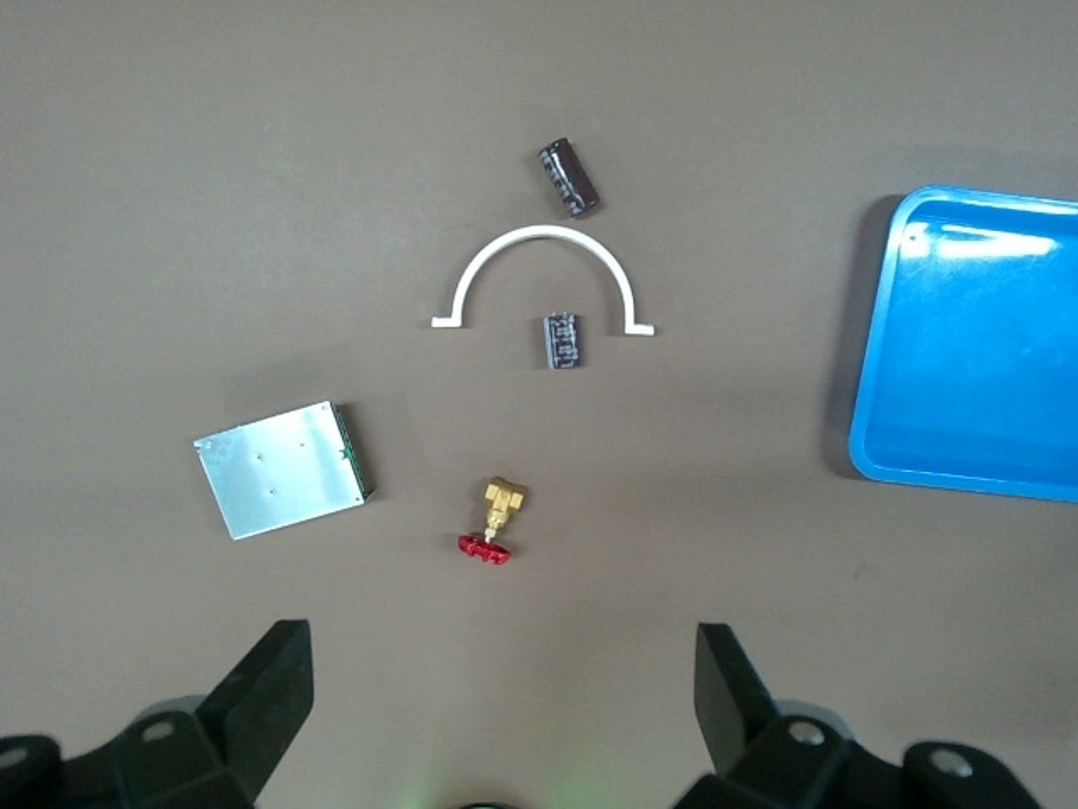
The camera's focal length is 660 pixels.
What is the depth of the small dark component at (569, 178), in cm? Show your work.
Physical span ~ 6.2 cm
Edge pixels: (551, 145), (587, 210)
Span in the image = sqrt((587 - 551)**2 + (210 - 145)**2) = 74 px
Depth = focal length * physical span / span in the image = 660 * 6.2 / 74 = 55.3 cm
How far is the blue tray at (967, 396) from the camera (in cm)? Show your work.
Physical span ~ 26.4 cm
Edge pixels: (961, 488), (993, 193)
Span in the image = sqrt((993 - 961)**2 + (488 - 193)**2) = 297 px
Depth = focal length * physical span / span in the image = 660 * 26.4 / 297 = 58.7 cm
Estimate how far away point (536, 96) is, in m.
0.572
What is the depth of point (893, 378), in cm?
61.5
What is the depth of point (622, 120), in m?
0.576
